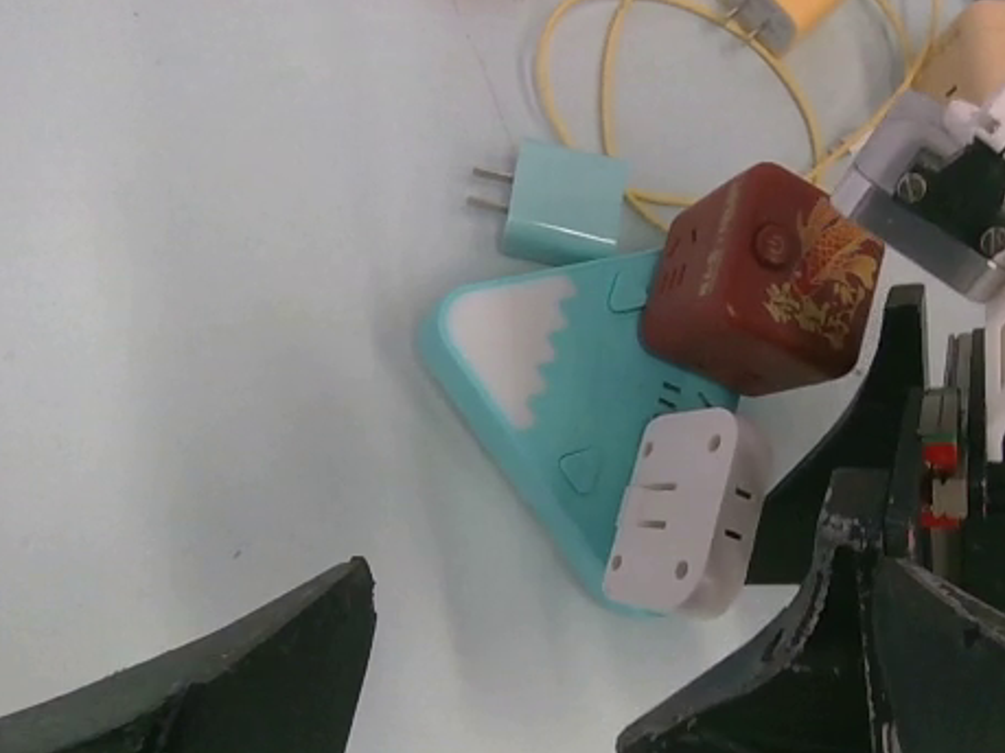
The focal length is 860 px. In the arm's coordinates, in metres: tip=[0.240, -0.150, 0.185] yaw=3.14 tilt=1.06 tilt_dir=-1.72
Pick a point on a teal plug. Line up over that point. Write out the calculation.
Teal plug: pixel (563, 211)
Going straight down, the gripper lands at: (511, 596)
Error right in the image ~ 0.014 m
Error up in the image ~ 0.142 m
Image right, in the arm's axes = (cos(yaw), sin(yaw)) = (cos(3.14), sin(3.14)) = (-1.000, 0.002)
Image up, in the arm's axes = (-sin(yaw), cos(yaw)) = (-0.002, -1.000)
Move = error right * image right + error up * image up = 0.014 * (-1.000, 0.002) + 0.142 * (-0.002, -1.000) = (-0.014, -0.142) m
Target = tip + move = (0.240, -0.150) + (-0.014, -0.142) = (0.226, -0.292) m
Distance to move = sqrt((-0.014)**2 + (-0.142)**2) = 0.143 m
Lined up before moving (within 0.02 m)? 0.143 >= 0.02, so no
